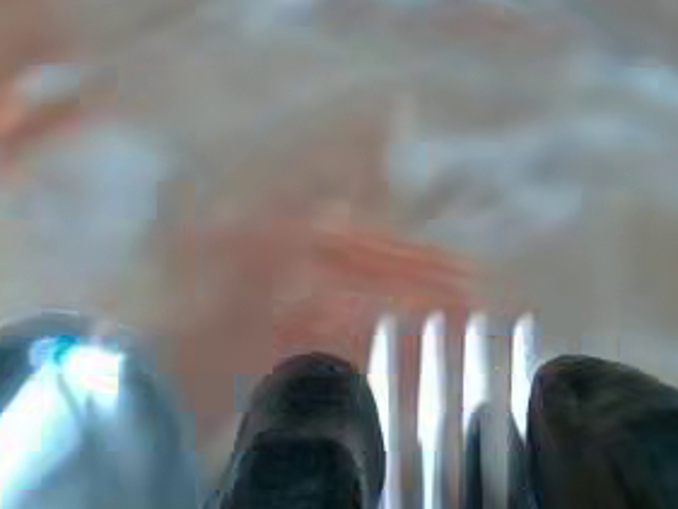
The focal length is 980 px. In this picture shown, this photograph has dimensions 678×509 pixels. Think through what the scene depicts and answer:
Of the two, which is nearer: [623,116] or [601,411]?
[601,411]

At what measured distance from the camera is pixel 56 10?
0.215m

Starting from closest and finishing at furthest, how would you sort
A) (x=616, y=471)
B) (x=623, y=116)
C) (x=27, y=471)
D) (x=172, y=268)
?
(x=616, y=471) → (x=27, y=471) → (x=172, y=268) → (x=623, y=116)

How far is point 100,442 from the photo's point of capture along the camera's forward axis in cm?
12.7

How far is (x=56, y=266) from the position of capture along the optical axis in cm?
15.7

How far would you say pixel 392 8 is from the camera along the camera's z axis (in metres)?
0.220

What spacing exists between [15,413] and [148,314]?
0.029 meters

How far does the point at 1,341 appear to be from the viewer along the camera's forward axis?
138 millimetres

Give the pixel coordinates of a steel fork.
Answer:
(445, 478)

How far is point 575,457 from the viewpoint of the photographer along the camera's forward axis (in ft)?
0.277

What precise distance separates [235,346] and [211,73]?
0.075m

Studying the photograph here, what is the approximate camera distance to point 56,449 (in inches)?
4.90

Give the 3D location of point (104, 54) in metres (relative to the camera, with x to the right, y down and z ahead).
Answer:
(-0.049, -0.041, 0.203)

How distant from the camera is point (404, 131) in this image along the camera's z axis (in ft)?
0.612

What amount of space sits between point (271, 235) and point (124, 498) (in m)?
0.055

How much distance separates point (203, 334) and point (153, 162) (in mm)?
44

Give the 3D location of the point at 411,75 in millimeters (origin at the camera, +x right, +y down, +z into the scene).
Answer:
(14, -36, 201)

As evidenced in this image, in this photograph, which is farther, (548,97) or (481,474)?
(548,97)
